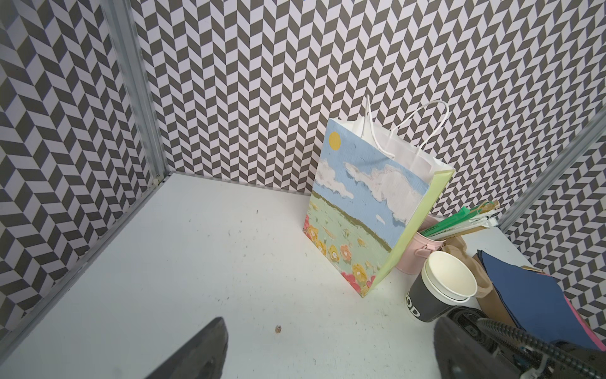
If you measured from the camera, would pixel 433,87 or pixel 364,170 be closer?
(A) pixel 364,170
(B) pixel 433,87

A

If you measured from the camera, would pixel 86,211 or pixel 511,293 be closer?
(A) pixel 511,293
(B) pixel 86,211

B

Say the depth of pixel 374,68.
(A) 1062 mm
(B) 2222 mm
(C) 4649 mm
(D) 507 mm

D

